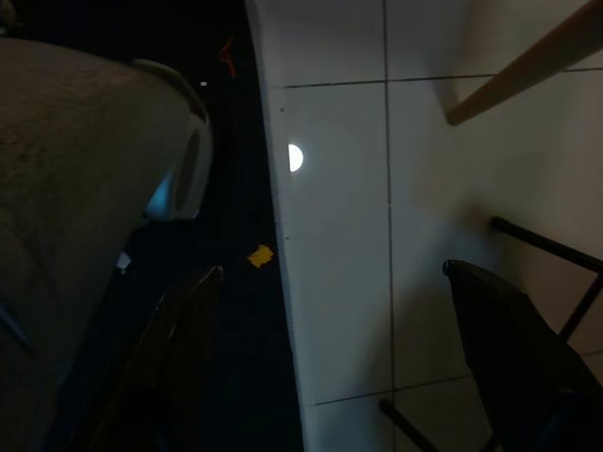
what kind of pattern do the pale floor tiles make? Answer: they form a grid of plain tiles split by thin dark lines.
Which is closest to the camera between point [286, 294] and point [216, 55]? Answer: Point [216, 55]
How long would a straight line from point [216, 55] to the yellow scrap @ [259, 255] be? Answer: 31.8 centimeters
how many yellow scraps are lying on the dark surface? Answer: just one
What's the camera depth reading for the yellow scrap @ [259, 255]? Answer: 63.0 centimeters
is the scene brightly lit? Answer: no, it's pretty dark
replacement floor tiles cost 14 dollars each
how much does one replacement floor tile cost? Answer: 14 dollars
How far does the camera sit from point [336, 156]? Answer: 63.2 centimeters
